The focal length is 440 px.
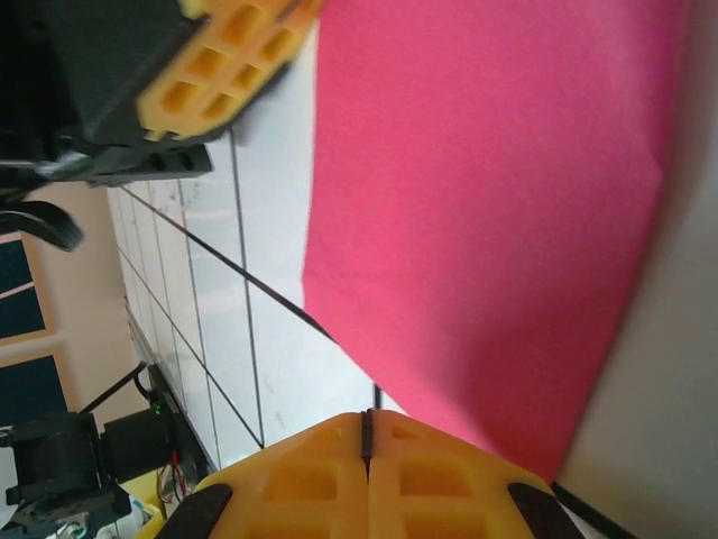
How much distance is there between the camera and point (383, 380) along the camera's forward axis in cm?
12.5

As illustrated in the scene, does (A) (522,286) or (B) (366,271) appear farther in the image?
(B) (366,271)

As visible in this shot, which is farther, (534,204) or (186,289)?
(186,289)

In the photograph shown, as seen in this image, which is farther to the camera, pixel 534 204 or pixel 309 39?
pixel 309 39

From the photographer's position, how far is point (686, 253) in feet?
0.193

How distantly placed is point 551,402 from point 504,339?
0.046 ft

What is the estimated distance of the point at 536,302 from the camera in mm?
79

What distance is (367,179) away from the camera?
0.372ft

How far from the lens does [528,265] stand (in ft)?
0.260

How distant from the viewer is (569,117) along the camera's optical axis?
68 mm

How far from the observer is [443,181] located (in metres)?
0.092

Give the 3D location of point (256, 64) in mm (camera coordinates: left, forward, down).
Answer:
(27, 115, -55)

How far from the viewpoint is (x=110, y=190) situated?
583 millimetres

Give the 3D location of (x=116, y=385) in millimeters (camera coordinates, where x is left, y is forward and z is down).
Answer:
(252, 457, 116)

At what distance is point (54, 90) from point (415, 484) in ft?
0.386

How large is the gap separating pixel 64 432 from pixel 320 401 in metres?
0.360

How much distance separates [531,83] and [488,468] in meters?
0.061

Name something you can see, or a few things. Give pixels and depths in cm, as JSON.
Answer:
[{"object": "paper", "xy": [482, 202], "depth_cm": 8.5}]
